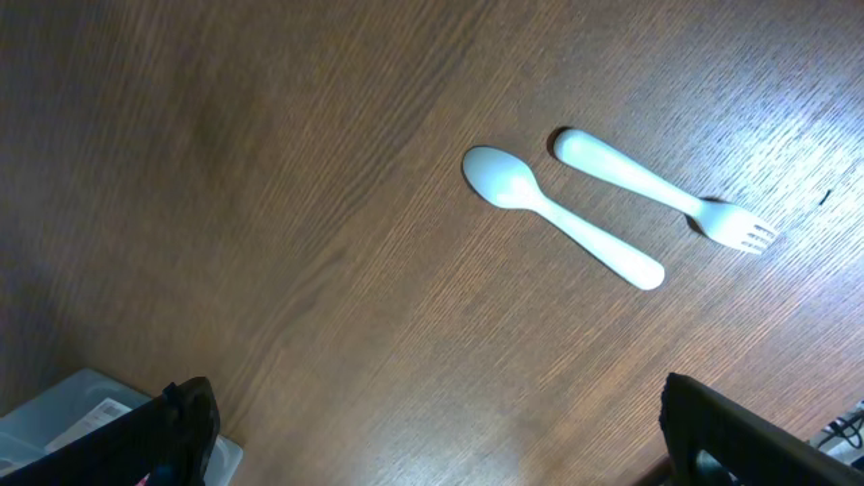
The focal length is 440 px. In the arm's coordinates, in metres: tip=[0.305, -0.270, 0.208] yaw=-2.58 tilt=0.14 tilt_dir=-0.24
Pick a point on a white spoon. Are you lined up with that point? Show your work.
White spoon: at (500, 174)
Going straight down, the gripper lands at: (460, 191)
Gap right in the picture ≈ 0.025 m
Gap up in the picture ≈ 0.013 m
Picture right, in the arm's axes = (cos(yaw), sin(yaw)) = (cos(-2.58), sin(-2.58)) = (-0.846, -0.533)
Picture up, in the arm's axes = (-sin(yaw), cos(yaw)) = (0.533, -0.846)
Move = gap right * picture right + gap up * picture up = 0.025 * (-0.846, -0.533) + 0.013 * (0.533, -0.846) = (-0.014, -0.024) m
New position = tip + move = (0.305, -0.270) + (-0.014, -0.024) = (0.291, -0.294) m
Length of the move = sqrt((-0.014)^2 + (-0.024)^2) = 0.028 m
Lined up (within 0.02 m)? 0.028 >= 0.02, so no
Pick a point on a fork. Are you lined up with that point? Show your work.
Fork: at (733, 227)
Going straight down, the gripper lands at: (460, 191)
Gap right in the picture ≈ 0.174 m
Gap up in the picture ≈ -0.018 m
Picture right, in the arm's axes = (cos(yaw), sin(yaw)) = (cos(-2.58), sin(-2.58)) = (-0.846, -0.533)
Picture up, in the arm's axes = (-sin(yaw), cos(yaw)) = (0.533, -0.846)
Move = gap right * picture right + gap up * picture up = 0.174 * (-0.846, -0.533) + (-0.018) * (0.533, -0.846) = (-0.157, -0.078) m
New position = tip + move = (0.305, -0.270) + (-0.157, -0.078) = (0.148, -0.348) m
Length of the move = sqrt((-0.157)^2 + (-0.078)^2) = 0.175 m
Lined up (within 0.02 m)? 0.175 >= 0.02, so no
